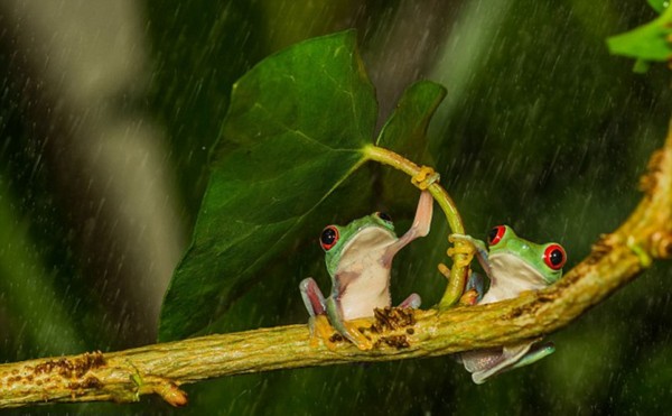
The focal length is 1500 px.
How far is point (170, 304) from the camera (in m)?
0.52
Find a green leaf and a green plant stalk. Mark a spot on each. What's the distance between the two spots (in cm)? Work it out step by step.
Green leaf: pixel (271, 173), depth ≈ 50.4 cm
Green plant stalk: pixel (449, 213), depth ≈ 50.7 cm
Offset across the image ≈ 6.1 cm
Depth offset = 50.7 - 50.4 = 0.3 cm
Total distance = √(offset across the image² + depth offset²) = √(6.1² + 0.3²) = 6.1 cm
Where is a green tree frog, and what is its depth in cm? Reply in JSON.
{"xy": [360, 273], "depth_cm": 55.6}
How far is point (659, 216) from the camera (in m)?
0.41
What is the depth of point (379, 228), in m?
0.55
